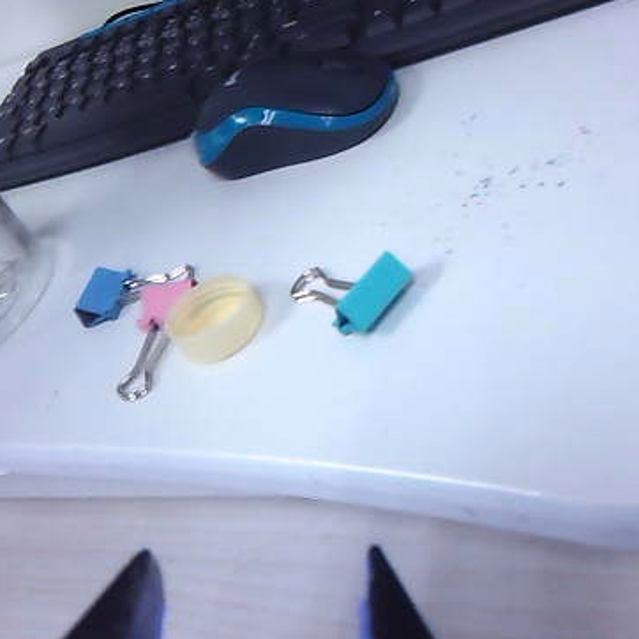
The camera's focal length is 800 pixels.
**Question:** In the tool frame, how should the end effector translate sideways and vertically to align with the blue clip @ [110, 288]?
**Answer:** left by 9.1 centimeters, then down by 10.7 centimeters

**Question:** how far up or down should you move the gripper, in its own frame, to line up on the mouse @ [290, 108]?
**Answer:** down by 4.6 centimeters

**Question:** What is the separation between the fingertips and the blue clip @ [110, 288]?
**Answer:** around 25.3 centimeters

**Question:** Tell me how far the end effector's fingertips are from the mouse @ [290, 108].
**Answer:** around 26.1 centimeters

